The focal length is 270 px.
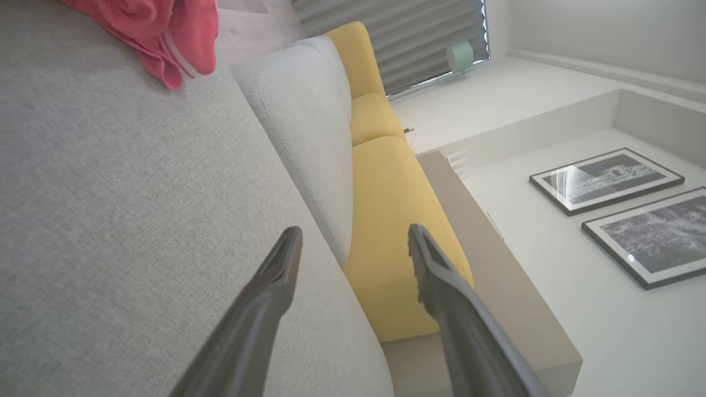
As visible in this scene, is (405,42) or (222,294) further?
(405,42)

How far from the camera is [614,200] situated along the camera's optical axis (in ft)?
4.59

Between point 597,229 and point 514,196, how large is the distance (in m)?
0.50

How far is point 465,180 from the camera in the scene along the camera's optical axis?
203.8 centimetres

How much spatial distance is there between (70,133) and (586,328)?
146.0cm

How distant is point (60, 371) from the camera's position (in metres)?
0.11

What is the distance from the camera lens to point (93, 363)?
12.5cm

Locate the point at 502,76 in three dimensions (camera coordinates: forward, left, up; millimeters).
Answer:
(2776, -1568, 1406)

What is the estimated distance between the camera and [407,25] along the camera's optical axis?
324.0 cm

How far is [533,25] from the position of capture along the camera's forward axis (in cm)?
285.0

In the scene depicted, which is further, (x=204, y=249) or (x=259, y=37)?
(x=259, y=37)

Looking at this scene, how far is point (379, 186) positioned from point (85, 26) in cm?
106.9

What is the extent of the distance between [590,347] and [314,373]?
1171mm

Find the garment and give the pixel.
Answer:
(166, 33)

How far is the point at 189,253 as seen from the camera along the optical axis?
195 millimetres

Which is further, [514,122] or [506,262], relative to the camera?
[514,122]

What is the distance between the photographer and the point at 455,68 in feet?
10.02

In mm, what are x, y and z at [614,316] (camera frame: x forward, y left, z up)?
(1002, -1022, -416)
